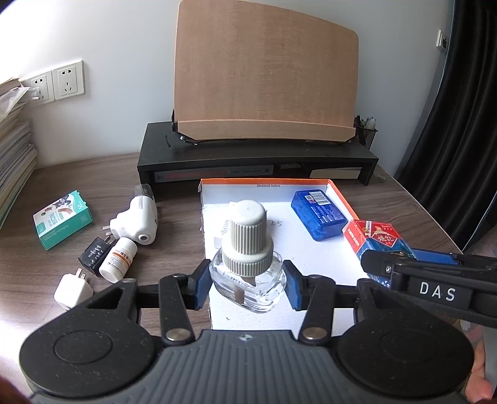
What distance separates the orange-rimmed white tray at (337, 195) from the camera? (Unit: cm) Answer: 38.0 centimeters.
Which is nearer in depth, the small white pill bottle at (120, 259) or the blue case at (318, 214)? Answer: The small white pill bottle.
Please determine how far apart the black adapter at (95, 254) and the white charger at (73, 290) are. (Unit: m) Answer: 0.063 meters.
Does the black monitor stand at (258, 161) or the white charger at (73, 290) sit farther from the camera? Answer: The black monitor stand.
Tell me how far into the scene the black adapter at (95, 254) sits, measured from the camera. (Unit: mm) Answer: 256 millimeters.
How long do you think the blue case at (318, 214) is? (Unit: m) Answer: 0.094 meters.
